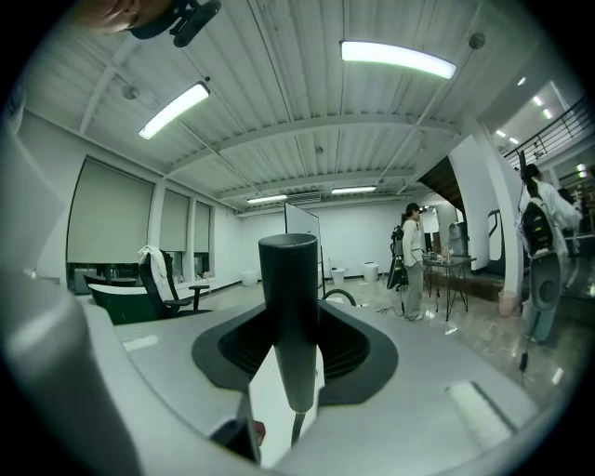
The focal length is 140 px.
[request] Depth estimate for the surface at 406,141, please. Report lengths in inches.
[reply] 69.9 inches
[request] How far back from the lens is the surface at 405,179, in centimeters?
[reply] 333.1 centimeters
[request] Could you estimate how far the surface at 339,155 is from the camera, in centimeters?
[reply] 262.2 centimeters
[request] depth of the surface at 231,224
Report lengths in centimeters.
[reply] 469.1 centimeters
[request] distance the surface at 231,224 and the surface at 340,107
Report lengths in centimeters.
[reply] 454.2 centimeters
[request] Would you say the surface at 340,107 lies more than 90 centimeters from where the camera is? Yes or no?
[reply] Yes
